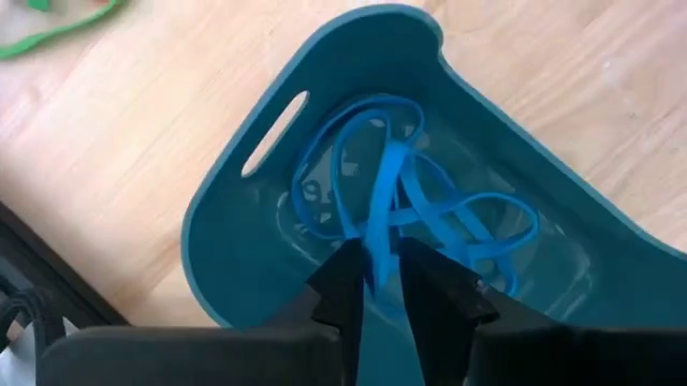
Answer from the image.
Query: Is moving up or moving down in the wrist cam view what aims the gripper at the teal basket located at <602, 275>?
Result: down
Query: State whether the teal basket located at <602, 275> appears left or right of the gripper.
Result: right
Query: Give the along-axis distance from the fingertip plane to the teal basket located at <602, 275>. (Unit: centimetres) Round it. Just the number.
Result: 3
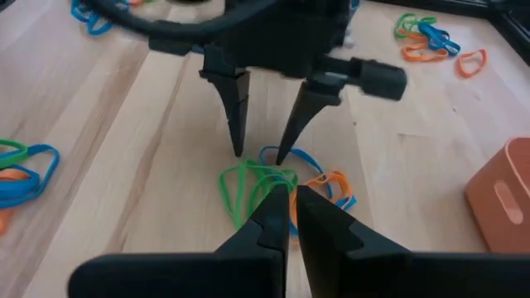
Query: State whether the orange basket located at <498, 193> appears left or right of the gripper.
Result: right
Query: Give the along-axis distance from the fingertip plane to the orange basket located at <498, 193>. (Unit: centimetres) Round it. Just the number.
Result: 8
